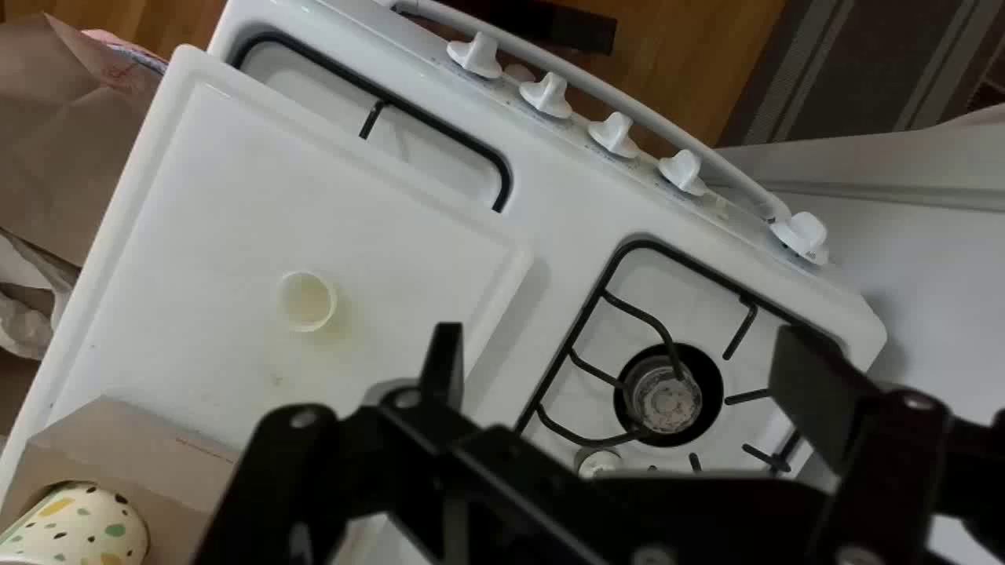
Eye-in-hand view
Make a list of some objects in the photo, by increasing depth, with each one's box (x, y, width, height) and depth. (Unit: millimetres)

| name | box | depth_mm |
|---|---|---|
| speckled cup | [0, 482, 149, 83] | 346 |
| cardboard box | [0, 397, 239, 168] | 394 |
| white cutting board | [42, 48, 490, 398] | 410 |
| white plastic cup | [278, 272, 60, 61] | 426 |
| white gas stove | [0, 0, 886, 489] | 486 |
| brown paper bag | [0, 13, 160, 254] | 532 |

